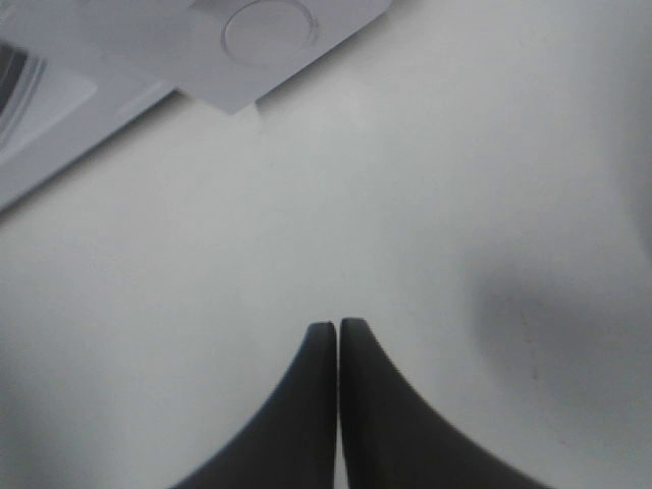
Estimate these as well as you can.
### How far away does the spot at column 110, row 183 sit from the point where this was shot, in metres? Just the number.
0.298

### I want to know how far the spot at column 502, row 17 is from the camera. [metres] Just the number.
0.198

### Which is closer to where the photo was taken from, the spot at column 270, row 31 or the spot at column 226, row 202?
spot at column 270, row 31

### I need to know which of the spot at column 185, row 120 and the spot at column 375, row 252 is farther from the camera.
spot at column 185, row 120

